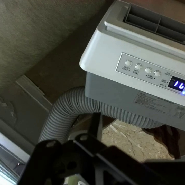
Q: What is the distance between the camera and the white boxy portable air conditioner at [173, 61]?
A: 223 mm
B: 118 mm
C: 420 mm
D: 791 mm
A: C
Q: Taking 500 mm as the threshold, is the surface at [6, 138] beyond it from the camera?
A: No
B: Yes
A: B
Q: Estimate the camera's range to the surface at [177, 56].
A: 213 mm
B: 425 mm
A: B
Q: Distance from camera to the surface at [11, 143]: does it exceed 2000 mm?
A: No
B: Yes
A: A
Q: Is the surface at [8, 109] further back in the scene than the surface at [103, 91]?
A: Yes
B: No
A: A
Q: Give the depth of the surface at [145, 168] relative to the camera.
A: 78 mm
B: 49 mm
A: A
